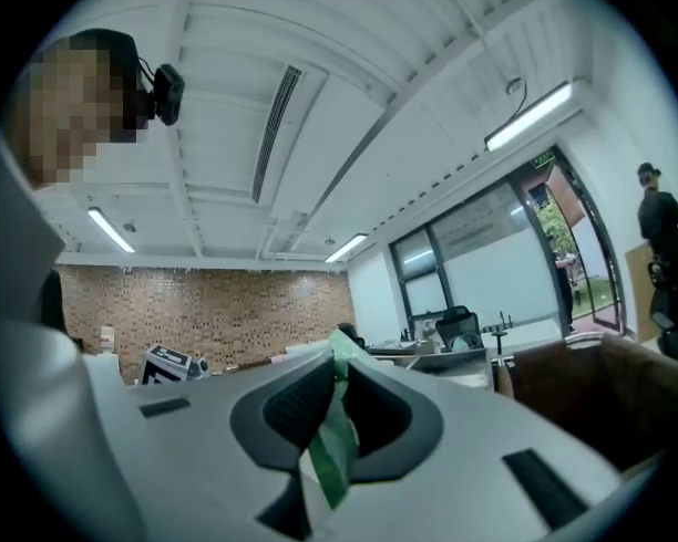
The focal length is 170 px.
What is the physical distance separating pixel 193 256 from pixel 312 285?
2.795 m

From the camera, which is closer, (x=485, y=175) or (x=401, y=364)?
(x=401, y=364)

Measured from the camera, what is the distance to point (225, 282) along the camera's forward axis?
3.165 metres

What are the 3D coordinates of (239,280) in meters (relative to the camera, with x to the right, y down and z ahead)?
(-2.139, 0.204, 3.327)

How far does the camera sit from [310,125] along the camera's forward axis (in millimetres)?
1011

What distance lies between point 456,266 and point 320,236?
263.3 cm

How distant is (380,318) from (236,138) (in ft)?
12.184

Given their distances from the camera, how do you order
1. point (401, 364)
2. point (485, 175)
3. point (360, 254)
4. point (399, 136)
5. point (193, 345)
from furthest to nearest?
1. point (360, 254)
2. point (193, 345)
3. point (485, 175)
4. point (399, 136)
5. point (401, 364)

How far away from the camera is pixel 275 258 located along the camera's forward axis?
357.1cm

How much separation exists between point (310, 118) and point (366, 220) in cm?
233.9

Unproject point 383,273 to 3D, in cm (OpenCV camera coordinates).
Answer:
(93.0, 5.8, 341.6)

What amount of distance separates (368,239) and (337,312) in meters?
1.961

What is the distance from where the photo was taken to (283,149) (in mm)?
1267

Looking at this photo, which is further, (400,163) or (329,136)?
(400,163)

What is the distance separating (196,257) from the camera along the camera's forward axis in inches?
114.31

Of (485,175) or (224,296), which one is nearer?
(485,175)

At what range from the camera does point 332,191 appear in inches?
74.76

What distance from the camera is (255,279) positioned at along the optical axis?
11.461 ft

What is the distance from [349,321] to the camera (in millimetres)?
4279

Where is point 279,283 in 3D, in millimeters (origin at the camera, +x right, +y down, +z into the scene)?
(-1357, 292, 3727)

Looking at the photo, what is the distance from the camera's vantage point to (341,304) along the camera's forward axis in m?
4.309

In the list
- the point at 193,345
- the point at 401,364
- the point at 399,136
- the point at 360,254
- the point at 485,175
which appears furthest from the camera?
the point at 360,254

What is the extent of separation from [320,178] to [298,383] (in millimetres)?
1796
